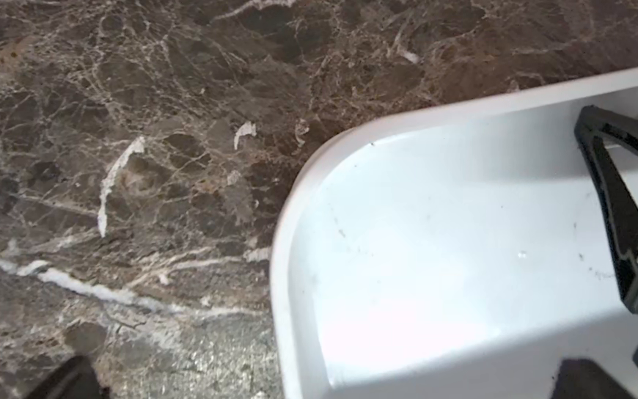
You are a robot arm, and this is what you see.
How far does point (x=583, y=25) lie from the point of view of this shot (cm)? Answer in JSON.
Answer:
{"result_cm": 23}
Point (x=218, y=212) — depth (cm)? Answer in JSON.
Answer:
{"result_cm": 22}
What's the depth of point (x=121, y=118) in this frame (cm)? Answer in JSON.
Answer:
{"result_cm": 20}
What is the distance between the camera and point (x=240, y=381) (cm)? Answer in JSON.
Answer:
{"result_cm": 24}
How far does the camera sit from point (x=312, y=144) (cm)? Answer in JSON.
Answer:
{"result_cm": 22}
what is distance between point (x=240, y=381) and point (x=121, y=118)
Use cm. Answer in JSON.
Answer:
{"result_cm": 12}
